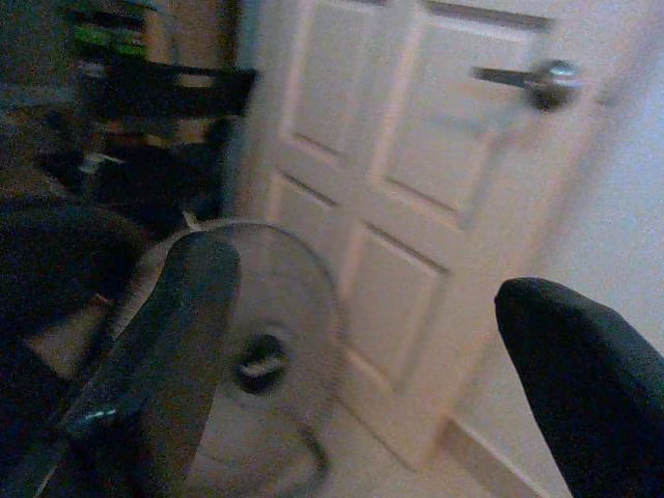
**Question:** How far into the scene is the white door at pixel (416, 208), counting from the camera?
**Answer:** Roughly 750 millimetres from the viewpoint.

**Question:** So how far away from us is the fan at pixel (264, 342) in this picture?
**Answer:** 626 millimetres, roughly.

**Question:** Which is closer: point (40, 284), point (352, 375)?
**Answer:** It's point (40, 284).

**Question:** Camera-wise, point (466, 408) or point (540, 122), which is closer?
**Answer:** It's point (540, 122).

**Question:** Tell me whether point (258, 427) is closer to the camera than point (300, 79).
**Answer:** Yes

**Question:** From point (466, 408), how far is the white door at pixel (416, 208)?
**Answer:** approx 445 millimetres

